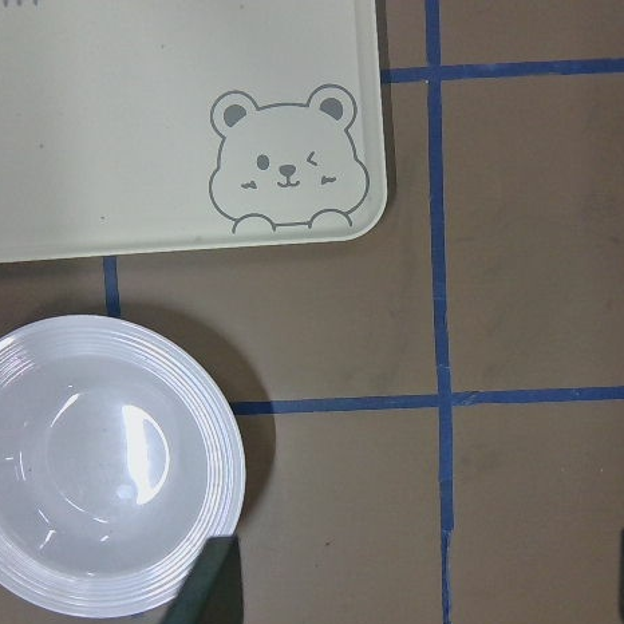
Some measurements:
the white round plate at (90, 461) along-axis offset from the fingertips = 31 cm
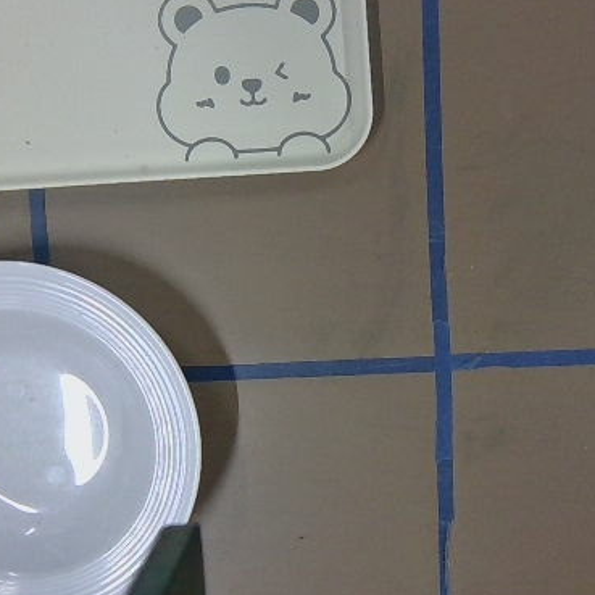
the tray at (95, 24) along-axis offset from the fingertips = 31 cm
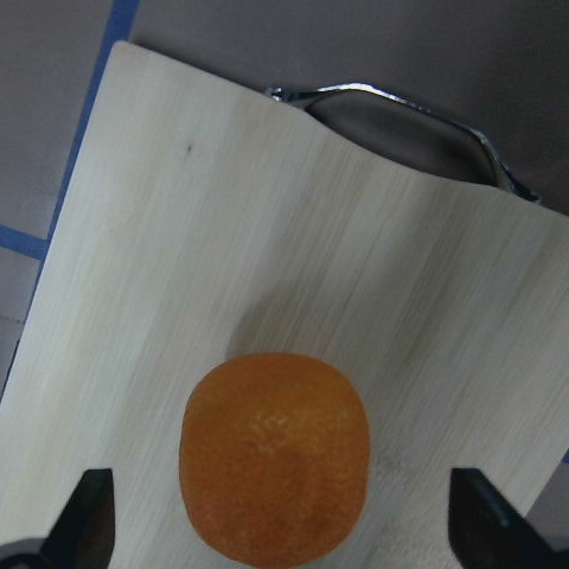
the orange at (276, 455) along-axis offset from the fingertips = 2 cm
